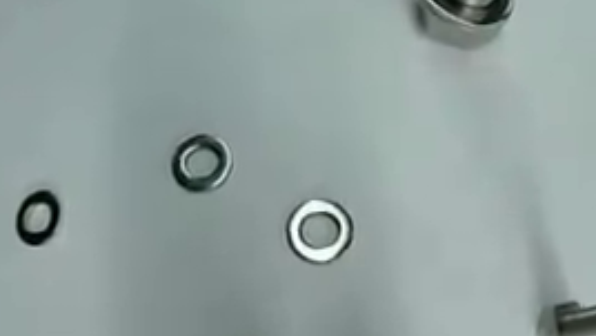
Question: I need the width of the silver small washer @ 321,254. Tell me briefly.
Answer: The real-world width of the silver small washer @ 321,254 is close to 1.8 cm.

Question: At what distance from the camera does the silver small washer @ 321,254 appear? Tell me briefly.
Answer: From the viewpoint of this photo, the silver small washer @ 321,254 is 13.5 cm away.

